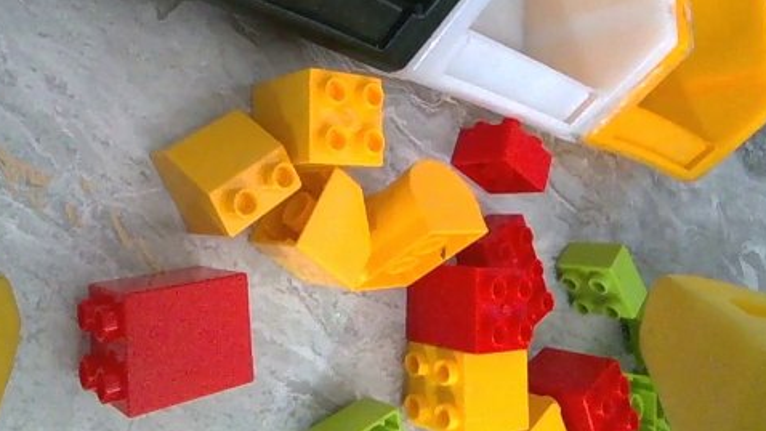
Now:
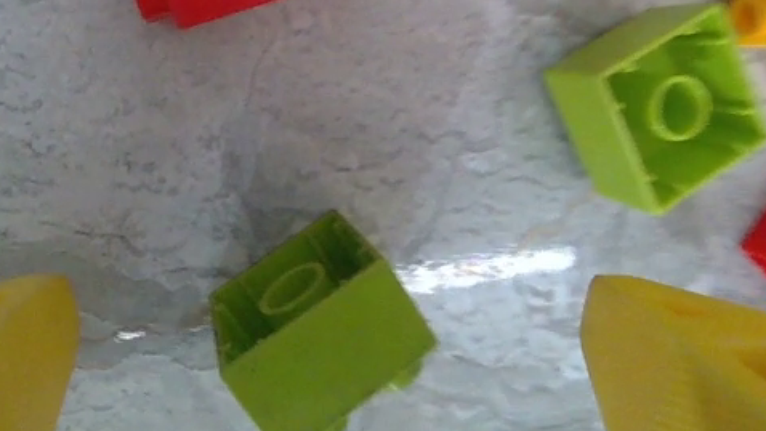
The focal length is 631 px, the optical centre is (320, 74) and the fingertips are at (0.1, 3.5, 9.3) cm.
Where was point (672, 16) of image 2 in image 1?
[374, 410]
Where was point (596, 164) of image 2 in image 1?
out of view
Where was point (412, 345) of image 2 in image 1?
out of view
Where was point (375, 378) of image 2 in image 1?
out of view
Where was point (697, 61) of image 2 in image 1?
out of view
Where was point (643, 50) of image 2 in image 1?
out of view
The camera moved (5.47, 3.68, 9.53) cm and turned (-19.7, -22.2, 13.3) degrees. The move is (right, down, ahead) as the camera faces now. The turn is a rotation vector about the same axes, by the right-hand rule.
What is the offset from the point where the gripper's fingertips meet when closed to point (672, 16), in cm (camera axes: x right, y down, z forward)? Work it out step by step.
In image 1: (374, 410)
Lens distortion: small
Corrected for the turn = (374, 410) rotated by (19.7, 22.2, -13.3) degrees = (677, 141)
Parallax in y = 141 - 16 = 125 px
Pixels from centre = 141 - 74 = 67 px
Depth = (focal length * move down - pixels from centre * move ahead) / parallax = (631 * 3.68 - 67 * 9.53) / 125 = (2322.08 - 638.51) / 125 = 1683.57 / 125 = 13.5 cm
Right of the camera = (x - centre x) * depth / focal length = (672 - 320) * 13.5 / 631 = 7.5 cm
Down from the camera = (y - centre y) * depth / focal length = (16 - 74) * 13.5 / 631 = -1.2 cm
Offset = (right, down, depth) - fingertips = (7.5, -1.2, 13.5) - (0.1, 3.5, 9.3) = (7.4, -4.7, 4.2) cm
If I closed now, would that point be between the fingertips? no
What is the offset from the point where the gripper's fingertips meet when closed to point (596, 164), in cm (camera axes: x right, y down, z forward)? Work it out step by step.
In image 1: out of view, so can't triangulate
Estimated depth ≈ 13.5 cm
Right of the camera = (x - centre x) * depth / focal length = (596 - 320) * 13.5 / 631 = 5.9 cm
Down from the camera = (y - centre y) * depth / focal length = (164 - 74) * 13.5 / 631 = 1.9 cm
Offset = (right, down, depth) - fingertips = (5.9, 1.9, 13.5) - (0.1, 3.5, 9.3) = (5.8, -1.6, 4.2) cm
If I closed now, would that point be between the fingertips? no
